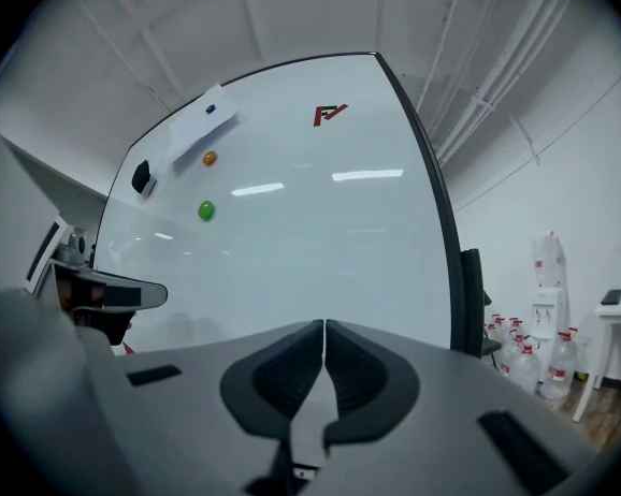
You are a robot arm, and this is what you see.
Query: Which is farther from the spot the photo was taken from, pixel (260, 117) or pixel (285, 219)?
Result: pixel (260, 117)
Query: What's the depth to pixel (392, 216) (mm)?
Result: 173
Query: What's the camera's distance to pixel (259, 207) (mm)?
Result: 217
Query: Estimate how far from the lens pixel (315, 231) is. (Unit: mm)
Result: 192
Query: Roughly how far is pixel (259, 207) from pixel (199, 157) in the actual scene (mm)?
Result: 227
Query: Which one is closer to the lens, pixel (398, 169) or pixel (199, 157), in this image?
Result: pixel (398, 169)
